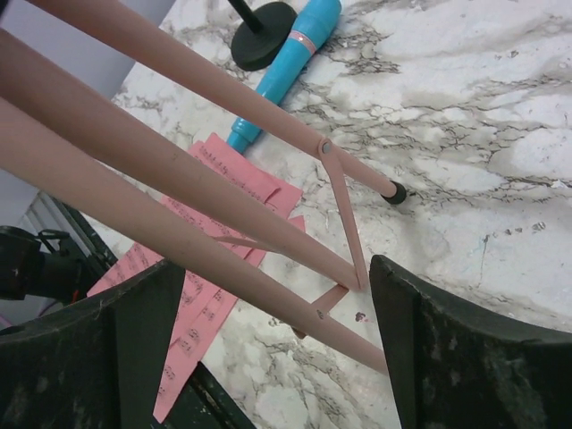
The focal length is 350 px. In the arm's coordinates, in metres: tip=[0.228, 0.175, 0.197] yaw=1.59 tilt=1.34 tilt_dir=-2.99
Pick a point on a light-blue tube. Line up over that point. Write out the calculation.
Light-blue tube: pixel (315, 24)
Going straight down, the gripper lands at: (389, 319)
Offset right in the picture ≈ -0.033 m
Offset up in the picture ≈ 0.339 m
Picture right, in the arm's axes = (cos(yaw), sin(yaw)) = (cos(1.59), sin(1.59)) = (-0.019, 1.000)
Picture up, in the arm's axes = (-sin(yaw), cos(yaw)) = (-1.000, -0.019)
Move = offset right × picture right + offset up × picture up = -0.033 × (-0.019, 1.000) + 0.339 × (-1.000, -0.019) = (-0.338, -0.039) m
New position = tip + move = (0.228, 0.175) + (-0.338, -0.039) = (-0.110, 0.136) m
Distance to move = √((-0.338)² + (-0.039)²) = 0.340 m
Lined up before moving (within 0.02 m)? 0.340 ≥ 0.02, so no
